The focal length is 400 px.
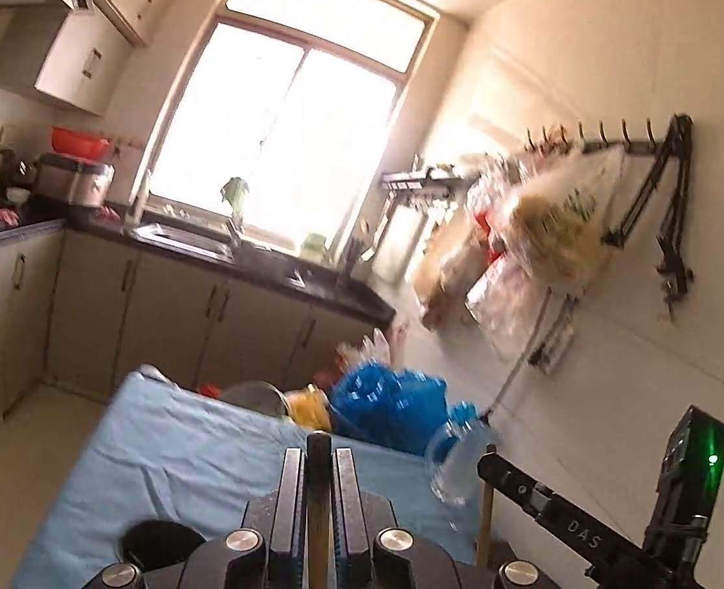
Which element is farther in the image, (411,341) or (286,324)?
(286,324)

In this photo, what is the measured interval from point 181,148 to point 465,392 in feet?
6.138

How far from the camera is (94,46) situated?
1.232 metres

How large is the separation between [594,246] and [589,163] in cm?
20.2

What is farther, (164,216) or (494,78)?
(164,216)

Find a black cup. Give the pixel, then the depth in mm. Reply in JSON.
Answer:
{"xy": [157, 542], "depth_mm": 257}

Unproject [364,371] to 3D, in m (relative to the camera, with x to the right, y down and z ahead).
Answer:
(0.008, 0.211, 1.098)

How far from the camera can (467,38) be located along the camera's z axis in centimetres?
197.7

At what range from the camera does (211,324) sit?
5.075ft

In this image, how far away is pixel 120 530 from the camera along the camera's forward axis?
315 millimetres

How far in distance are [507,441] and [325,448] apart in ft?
2.885

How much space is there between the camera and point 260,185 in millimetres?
2089

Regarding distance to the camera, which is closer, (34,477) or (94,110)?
(34,477)

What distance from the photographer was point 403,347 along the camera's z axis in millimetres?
1533

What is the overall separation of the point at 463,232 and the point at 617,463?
84.9cm

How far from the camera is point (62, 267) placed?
4.336 feet

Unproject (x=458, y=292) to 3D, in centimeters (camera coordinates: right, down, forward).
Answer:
(29.4, -1.2, 120.3)

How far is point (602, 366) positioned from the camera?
0.700m
